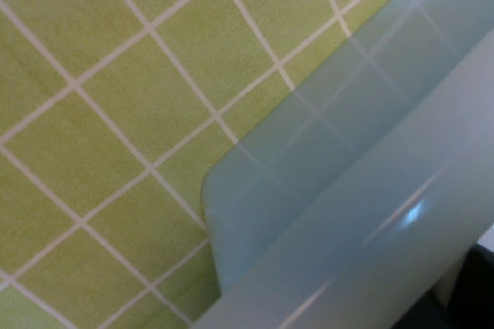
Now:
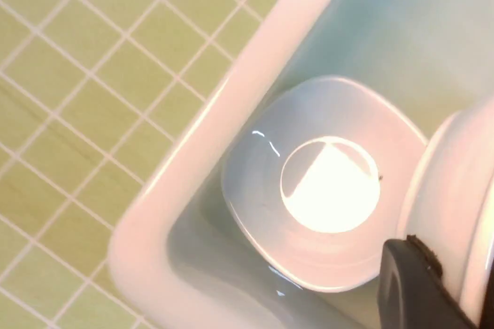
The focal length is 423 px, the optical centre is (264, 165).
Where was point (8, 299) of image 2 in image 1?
out of view
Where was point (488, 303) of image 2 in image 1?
on the gripper
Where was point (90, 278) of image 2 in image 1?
[11, 277]
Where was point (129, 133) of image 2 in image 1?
[119, 53]
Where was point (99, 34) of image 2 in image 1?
out of view
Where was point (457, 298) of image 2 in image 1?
on the gripper
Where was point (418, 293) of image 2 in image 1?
on the gripper
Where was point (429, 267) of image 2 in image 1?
on the gripper
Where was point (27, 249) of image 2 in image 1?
out of view
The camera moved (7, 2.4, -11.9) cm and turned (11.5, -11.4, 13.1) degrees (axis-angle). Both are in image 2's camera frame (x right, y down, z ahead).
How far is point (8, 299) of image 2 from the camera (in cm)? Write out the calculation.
Same point in image 1: out of view, so can't triangulate
Depth by eye ≈ 29.4 cm
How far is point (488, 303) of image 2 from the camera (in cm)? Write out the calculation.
Same point in image 1: it moves with the camera, so can't triangulate
Depth by eye ≈ 8.7 cm
